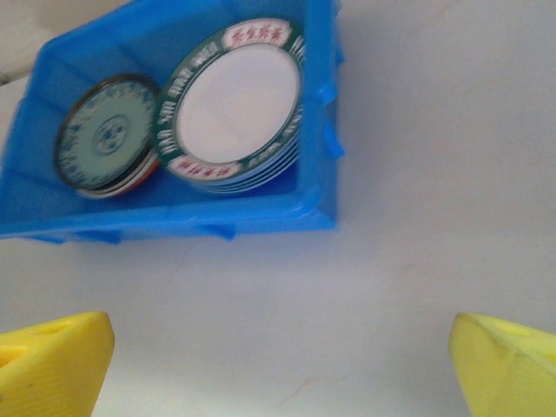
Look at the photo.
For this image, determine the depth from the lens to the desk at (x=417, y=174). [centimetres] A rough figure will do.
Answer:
Around 26 cm.
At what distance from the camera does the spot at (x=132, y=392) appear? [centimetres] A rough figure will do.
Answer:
About 32 cm from the camera.
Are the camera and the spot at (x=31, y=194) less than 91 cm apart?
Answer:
Yes
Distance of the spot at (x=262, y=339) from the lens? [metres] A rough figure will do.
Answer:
The depth is 0.28 m.
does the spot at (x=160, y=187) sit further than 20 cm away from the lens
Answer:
Yes
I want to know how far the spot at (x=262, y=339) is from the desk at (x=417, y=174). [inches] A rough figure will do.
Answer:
That's roughly 7 in.
